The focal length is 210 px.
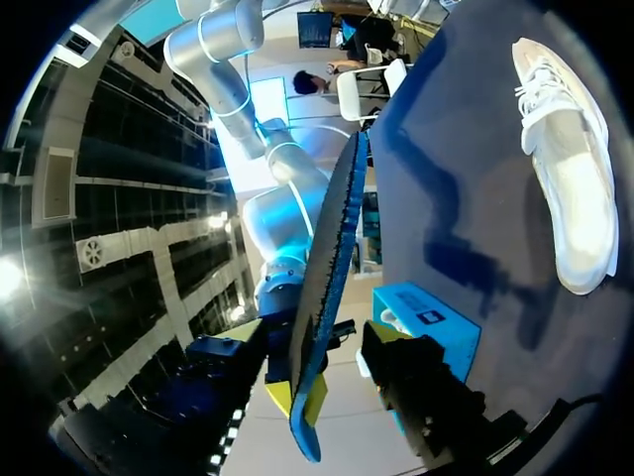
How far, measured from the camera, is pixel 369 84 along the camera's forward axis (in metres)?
1.48

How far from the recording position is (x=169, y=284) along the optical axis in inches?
143.11

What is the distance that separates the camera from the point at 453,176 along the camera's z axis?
0.37 meters

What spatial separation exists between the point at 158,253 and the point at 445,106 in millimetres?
4707

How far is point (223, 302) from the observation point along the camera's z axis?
5.41 metres

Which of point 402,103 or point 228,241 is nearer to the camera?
point 402,103

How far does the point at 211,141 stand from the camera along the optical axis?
5.12 metres

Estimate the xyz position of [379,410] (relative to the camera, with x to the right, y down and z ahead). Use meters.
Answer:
(0.597, 1.538, 1.407)

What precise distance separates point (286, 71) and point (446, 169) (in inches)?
92.99

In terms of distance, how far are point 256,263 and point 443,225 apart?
2371 mm

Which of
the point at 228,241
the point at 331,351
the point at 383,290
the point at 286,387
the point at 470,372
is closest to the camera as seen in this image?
the point at 286,387

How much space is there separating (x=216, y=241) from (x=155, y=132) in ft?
11.17

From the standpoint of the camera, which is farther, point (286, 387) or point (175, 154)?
point (175, 154)

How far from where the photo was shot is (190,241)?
14.527 ft

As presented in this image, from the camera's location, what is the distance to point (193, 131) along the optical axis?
4374 mm

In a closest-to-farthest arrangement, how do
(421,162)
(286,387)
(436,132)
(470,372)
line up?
1. (286,387)
2. (470,372)
3. (436,132)
4. (421,162)

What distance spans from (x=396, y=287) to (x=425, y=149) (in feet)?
1.39

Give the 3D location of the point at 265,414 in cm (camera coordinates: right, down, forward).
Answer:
(-46.6, 162.6, 146.1)

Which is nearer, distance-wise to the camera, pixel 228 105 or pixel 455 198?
pixel 228 105

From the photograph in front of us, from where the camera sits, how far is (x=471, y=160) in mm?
296

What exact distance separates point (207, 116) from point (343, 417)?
7.18 metres

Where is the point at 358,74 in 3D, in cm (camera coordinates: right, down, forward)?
(35.2, -137.3, 128.0)

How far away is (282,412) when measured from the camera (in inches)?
58.73
